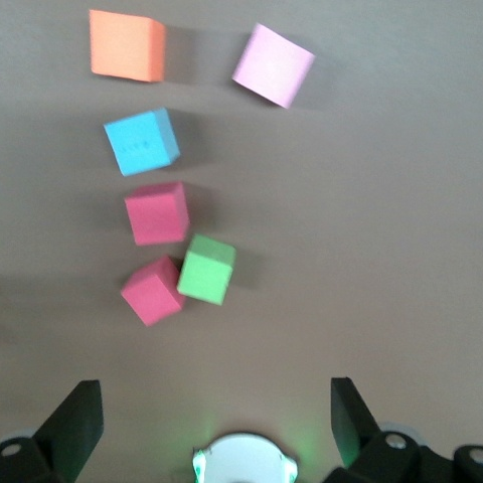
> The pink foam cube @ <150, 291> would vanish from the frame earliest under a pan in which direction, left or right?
Right.
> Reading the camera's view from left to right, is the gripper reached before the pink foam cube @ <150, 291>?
No.
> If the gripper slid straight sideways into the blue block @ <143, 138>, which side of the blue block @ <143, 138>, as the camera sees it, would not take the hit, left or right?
Left.
